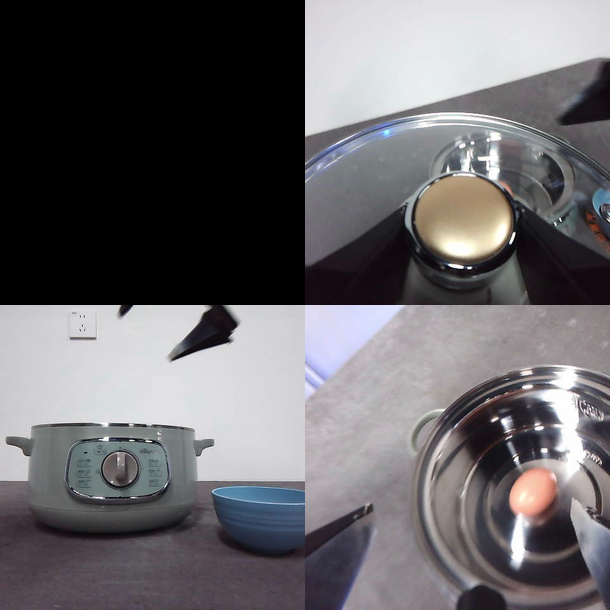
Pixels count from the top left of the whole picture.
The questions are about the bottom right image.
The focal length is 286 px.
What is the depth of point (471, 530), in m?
0.331
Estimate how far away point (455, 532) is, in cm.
31.1
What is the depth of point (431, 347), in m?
0.617
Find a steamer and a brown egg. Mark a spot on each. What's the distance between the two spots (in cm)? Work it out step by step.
Steamer: at (459, 419), depth ~ 31.9 cm
Brown egg: at (534, 491), depth ~ 29.8 cm
Offset across the image ~ 11.0 cm
Depth offset = 31.9 - 29.8 = 2.1 cm
Total distance = sqrt(offset across the image**2 + depth offset**2) = sqrt(11.0**2 + 2.1**2) = 11.2 cm
